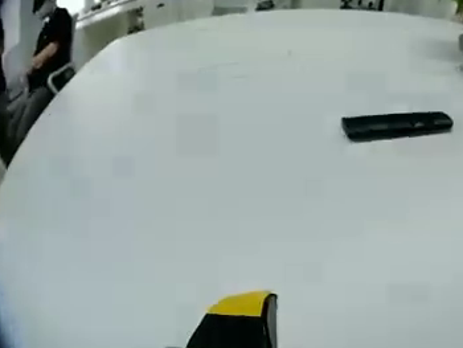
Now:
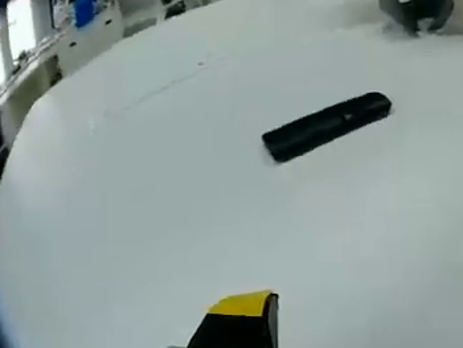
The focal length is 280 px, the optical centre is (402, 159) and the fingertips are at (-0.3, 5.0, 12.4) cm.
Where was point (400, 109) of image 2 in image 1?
[460, 130]
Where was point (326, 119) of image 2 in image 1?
[397, 121]
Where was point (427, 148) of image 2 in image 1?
out of view
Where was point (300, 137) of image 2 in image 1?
[375, 127]
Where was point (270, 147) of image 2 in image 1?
[346, 128]
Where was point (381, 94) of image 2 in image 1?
[446, 115]
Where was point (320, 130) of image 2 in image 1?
[392, 127]
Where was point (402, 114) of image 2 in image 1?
[462, 135]
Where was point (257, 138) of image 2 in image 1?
[334, 121]
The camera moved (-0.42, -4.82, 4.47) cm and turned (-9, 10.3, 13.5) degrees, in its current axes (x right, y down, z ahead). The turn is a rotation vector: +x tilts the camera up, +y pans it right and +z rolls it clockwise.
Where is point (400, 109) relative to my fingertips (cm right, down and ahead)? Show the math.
Match in image 1: (460, 130)
Lens distortion: small
Without the rotation = (460, 130) rotated by (9, -10.3, -13.5) degrees = (397, 79)
Parallax in y = 79 - 109 = -30 px
Pixels from centre = 79 - 159 = -80 px
Depth = (focal length * move down - pixels from centre * move ahead) / parallax = (280 * (-4.82) - (-80) * 4.47) / (-30) = (-1349.6 - (-357.6)) / (-30) = -992 / (-30) = 33.1 cm
Right of the camera = (x - centre x) * depth / focal length = (400 - 402) * 33.1 / 280 = -0.2 cm
Down from the camera = (y - centre y) * depth / focal length = (109 - 159) * 33.1 / 280 = -5.9 cm
Offset = (right, down, depth) - fingertips = (-0.2, -5.9, 33.1) - (-0.3, 5.0, 12.4) = (0.1, -10.9, 20.7) cm
Would the fingertips close on that exact spot? no
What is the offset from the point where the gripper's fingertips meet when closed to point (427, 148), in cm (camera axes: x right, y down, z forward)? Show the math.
Match in image 1: out of view, so can't triangulate
Estimated depth ≈ 29.2 cm
Right of the camera = (x - centre x) * depth / focal length = (427 - 402) * 29.2 / 280 = 2.6 cm
Down from the camera = (y - centre y) * depth / focal length = (148 - 159) * 29.2 / 280 = -1.1 cm
Offset = (right, down, depth) - fingertips = (2.6, -1.1, 29.2) - (-0.3, 5.0, 12.4) = (2.9, -6.1, 16.8) cm
Would the fingertips close on that exact spot? no
